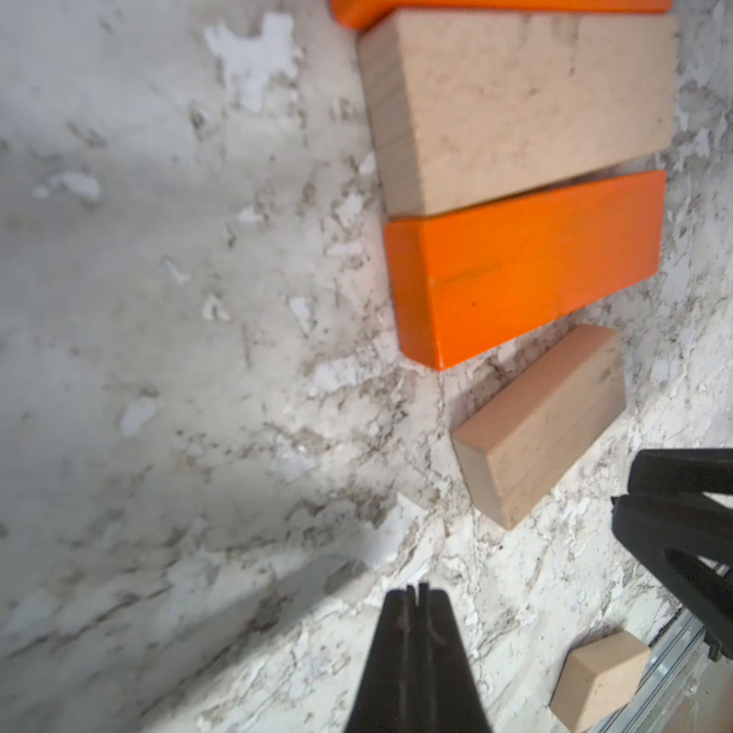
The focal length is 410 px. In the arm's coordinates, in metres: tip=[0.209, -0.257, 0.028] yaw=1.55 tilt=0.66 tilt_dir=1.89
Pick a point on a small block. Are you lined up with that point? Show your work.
Small block: pixel (530, 433)
Going straight down, the gripper lands at: (372, 567)
Error right in the image ≈ 0.040 m
Error up in the image ≈ 0.030 m
Image right, in the arm's axes = (cos(yaw), sin(yaw)) = (cos(1.55), sin(1.55)) = (0.021, 1.000)
Image up, in the arm's axes = (-sin(yaw), cos(yaw)) = (-1.000, 0.021)
Move = error right × image right + error up × image up = 0.040 × (0.021, 1.000) + 0.030 × (-1.000, 0.021) = (-0.029, 0.041) m
Target = tip + move = (0.209, -0.257) + (-0.029, 0.041) = (0.180, -0.216) m
Length of the move = √((-0.029)² + 0.041²) = 0.050 m
Lined up (within 0.02 m)? 0.050 ≥ 0.02, so no
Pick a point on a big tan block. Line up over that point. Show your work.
Big tan block: pixel (509, 100)
Going straight down, the gripper lands at: (372, 567)
Error right in the image ≈ 0.024 m
Error up in the image ≈ 0.101 m
Image right, in the arm's axes = (cos(yaw), sin(yaw)) = (cos(1.55), sin(1.55)) = (0.021, 1.000)
Image up, in the arm's axes = (-sin(yaw), cos(yaw)) = (-1.000, 0.021)
Move = error right × image right + error up × image up = 0.024 × (0.021, 1.000) + 0.101 × (-1.000, 0.021) = (-0.100, 0.026) m
Target = tip + move = (0.209, -0.257) + (-0.100, 0.026) = (0.109, -0.231) m
Length of the move = √((-0.100)² + 0.026²) = 0.103 m
Lined up before moving (within 0.02 m)? 0.103 ≥ 0.02, so no
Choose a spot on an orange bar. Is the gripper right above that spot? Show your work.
Orange bar: pixel (501, 266)
Going straight down, the gripper lands at: (372, 567)
Error right in the image ≈ 0.025 m
Error up in the image ≈ 0.071 m
Image right, in the arm's axes = (cos(yaw), sin(yaw)) = (cos(1.55), sin(1.55)) = (0.021, 1.000)
Image up, in the arm's axes = (-sin(yaw), cos(yaw)) = (-1.000, 0.021)
Move = error right × image right + error up × image up = 0.025 × (0.021, 1.000) + 0.071 × (-1.000, 0.021) = (-0.070, 0.026) m
Target = tip + move = (0.209, -0.257) + (-0.070, 0.026) = (0.139, -0.231) m
Length of the move = √((-0.070)² + 0.026²) = 0.075 m
Lined up (within 0.02 m)? 0.075 ≥ 0.02, so no
